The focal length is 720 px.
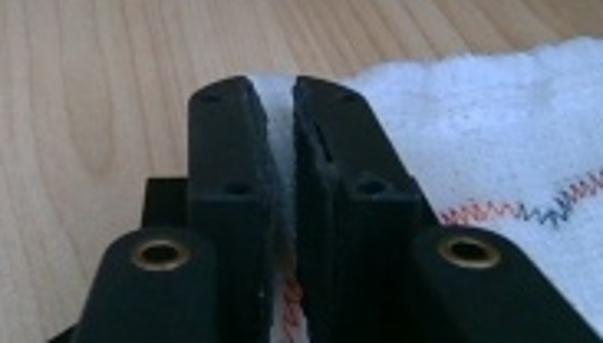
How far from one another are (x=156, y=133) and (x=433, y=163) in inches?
2.14

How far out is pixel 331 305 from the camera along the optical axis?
0.263 ft

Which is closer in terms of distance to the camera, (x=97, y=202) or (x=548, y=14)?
(x=97, y=202)

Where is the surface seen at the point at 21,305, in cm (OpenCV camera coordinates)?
(-4.9, 2.4, 12.4)

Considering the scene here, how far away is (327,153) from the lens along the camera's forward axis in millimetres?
85

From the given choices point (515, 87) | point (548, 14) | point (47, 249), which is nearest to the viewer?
point (47, 249)

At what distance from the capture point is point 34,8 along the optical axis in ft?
0.489

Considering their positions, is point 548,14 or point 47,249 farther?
point 548,14

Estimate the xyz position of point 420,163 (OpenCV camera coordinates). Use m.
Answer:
(0.022, -0.002, 0.137)

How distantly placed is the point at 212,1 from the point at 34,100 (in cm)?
4.7

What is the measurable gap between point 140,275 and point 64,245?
71mm

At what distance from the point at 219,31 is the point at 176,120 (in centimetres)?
2.5

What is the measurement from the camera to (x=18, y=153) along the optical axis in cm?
13.5

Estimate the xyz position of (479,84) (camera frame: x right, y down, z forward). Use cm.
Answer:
(3.7, -1.9, 15.5)

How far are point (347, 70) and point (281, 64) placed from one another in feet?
0.050

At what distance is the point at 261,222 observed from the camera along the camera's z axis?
0.248 ft

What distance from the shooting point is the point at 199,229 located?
7.5 cm

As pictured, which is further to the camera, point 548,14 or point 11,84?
point 548,14

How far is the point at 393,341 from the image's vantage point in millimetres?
82

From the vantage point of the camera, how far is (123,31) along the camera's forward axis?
0.153 m

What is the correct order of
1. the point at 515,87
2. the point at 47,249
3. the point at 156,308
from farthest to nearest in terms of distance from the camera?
the point at 515,87, the point at 47,249, the point at 156,308

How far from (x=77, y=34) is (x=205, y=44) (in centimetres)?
2.8

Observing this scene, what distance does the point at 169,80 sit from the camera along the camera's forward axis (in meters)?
0.150
